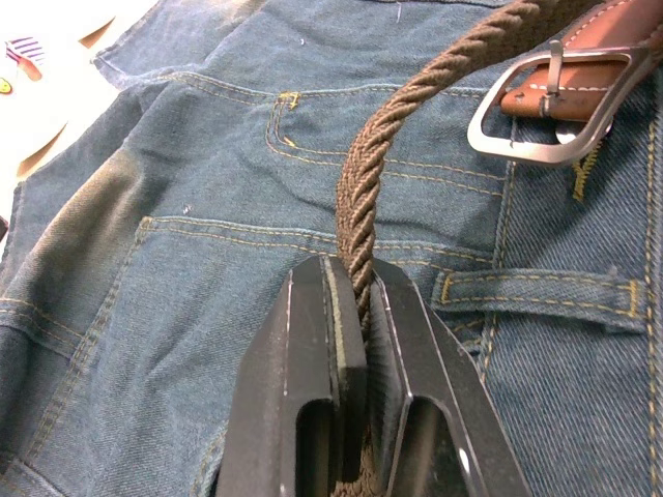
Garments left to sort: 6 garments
### is the braided belt at pixel [374, 175] further away than 6 centimetres from cam
Answer yes or no.
yes

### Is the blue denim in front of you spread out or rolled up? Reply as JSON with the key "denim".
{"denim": "spread out"}

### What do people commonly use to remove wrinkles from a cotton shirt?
A clothes iron

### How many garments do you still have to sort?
6 garments

### in the picture how much farther away the spot at [366, 18] is than the spot at [274, 179]
roughly 3.8 centimetres

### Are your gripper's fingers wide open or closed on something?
Closed on something

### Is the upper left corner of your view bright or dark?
Very bright, washed out

